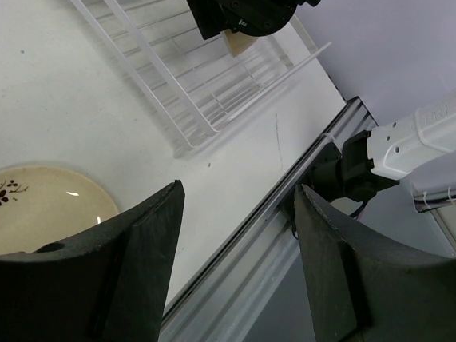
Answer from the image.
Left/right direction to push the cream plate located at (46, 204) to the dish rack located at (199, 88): right.
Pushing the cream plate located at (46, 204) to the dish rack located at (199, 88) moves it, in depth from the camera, farther
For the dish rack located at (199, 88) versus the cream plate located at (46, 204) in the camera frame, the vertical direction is up.
